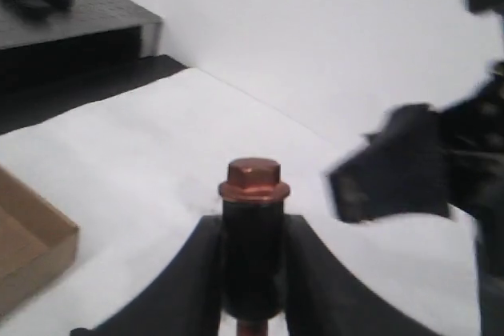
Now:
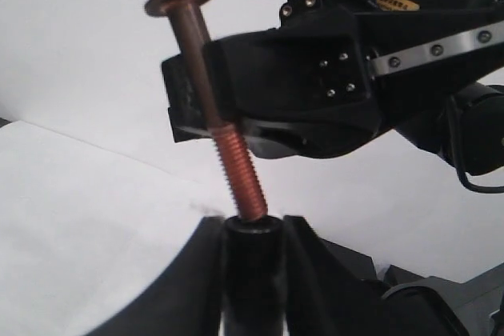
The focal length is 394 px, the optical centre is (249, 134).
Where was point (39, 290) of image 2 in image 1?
[206, 206]
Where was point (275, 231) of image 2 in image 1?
on the gripper
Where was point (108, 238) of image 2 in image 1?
hidden
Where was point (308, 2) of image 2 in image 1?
moved
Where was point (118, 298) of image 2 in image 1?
hidden
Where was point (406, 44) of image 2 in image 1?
moved
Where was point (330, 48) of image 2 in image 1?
moved
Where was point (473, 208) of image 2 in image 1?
out of view
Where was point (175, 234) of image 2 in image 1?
[323, 190]
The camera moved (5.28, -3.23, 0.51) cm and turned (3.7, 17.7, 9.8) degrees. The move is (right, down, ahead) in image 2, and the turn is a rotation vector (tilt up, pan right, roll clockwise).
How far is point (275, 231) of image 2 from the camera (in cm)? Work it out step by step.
Match in image 1: it moves with the camera, so can't triangulate
Depth by eye ≈ 10.4 cm
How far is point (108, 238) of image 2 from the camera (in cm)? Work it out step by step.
Match in image 1: hidden, so can't triangulate
Depth by eye ≈ 54.6 cm
